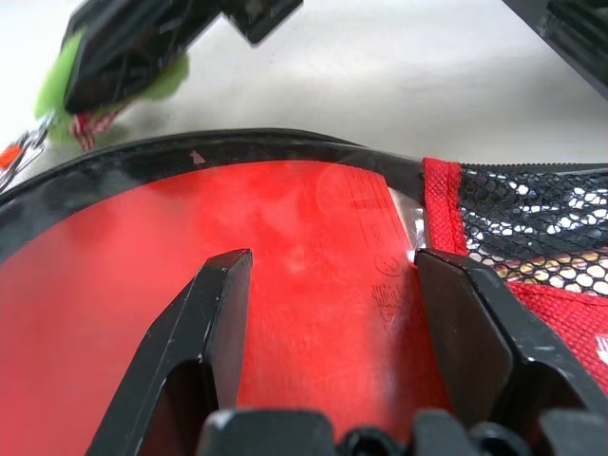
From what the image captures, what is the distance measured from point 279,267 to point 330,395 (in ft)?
0.131

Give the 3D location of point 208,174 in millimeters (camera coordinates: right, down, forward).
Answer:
(-37, -22, 142)

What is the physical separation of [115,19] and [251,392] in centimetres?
11.7

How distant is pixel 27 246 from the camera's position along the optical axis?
0.126m

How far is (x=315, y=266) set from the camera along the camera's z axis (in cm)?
11.3

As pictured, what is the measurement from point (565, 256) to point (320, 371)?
7.8 cm

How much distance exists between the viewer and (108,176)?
5.47 inches

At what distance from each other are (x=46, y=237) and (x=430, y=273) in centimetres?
12.6

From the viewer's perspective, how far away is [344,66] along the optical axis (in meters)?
0.210

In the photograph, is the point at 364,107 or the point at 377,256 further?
the point at 364,107

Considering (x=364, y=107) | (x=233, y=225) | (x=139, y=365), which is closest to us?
(x=139, y=365)

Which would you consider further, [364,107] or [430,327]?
[364,107]

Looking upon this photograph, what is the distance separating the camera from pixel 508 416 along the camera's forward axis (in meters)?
0.064

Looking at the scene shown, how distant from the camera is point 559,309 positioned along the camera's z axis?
9.6 cm

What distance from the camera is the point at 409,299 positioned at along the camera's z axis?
10.3cm

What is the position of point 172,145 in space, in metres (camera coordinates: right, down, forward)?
(-0.052, -0.034, 0.146)

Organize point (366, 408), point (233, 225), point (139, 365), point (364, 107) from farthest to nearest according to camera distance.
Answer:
point (364, 107)
point (233, 225)
point (366, 408)
point (139, 365)

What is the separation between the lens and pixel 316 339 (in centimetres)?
9.9

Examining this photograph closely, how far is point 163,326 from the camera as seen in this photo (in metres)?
0.066

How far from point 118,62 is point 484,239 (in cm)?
13.1

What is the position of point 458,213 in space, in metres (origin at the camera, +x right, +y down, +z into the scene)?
(0.049, -0.006, 0.118)

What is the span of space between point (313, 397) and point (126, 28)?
121mm
